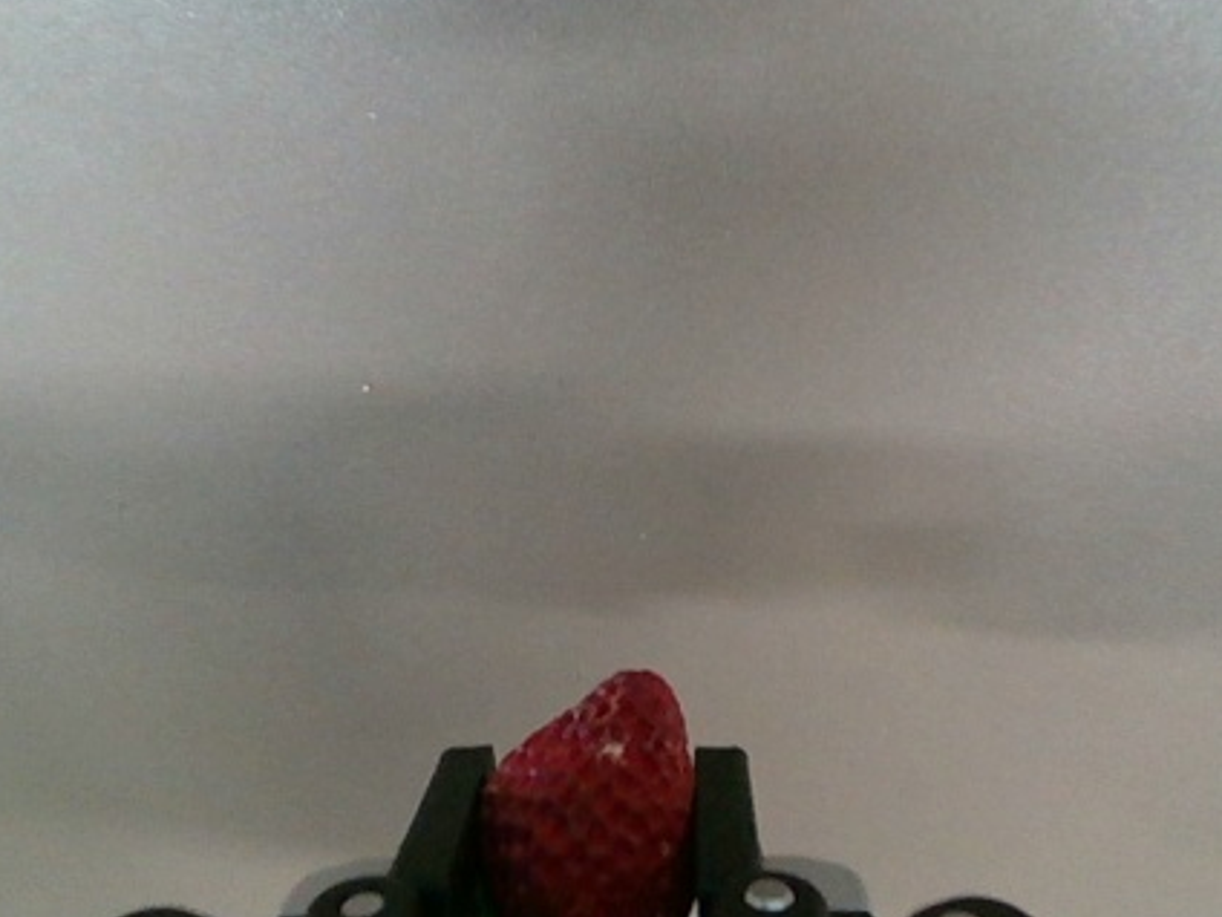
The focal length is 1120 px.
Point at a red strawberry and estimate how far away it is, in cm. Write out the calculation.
Position in the image: (586, 811)
Opposite edges: (482, 817), (690, 817)
Apparent size = 690 - 482 = 208 px
Real size ≈ 2.6 cm
Depth = focal length * real size / apparent size = 1120 * 2.6 / 208 = 14.0 cm
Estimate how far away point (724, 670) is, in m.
0.237
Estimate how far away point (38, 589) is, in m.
0.279
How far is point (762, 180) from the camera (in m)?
0.190
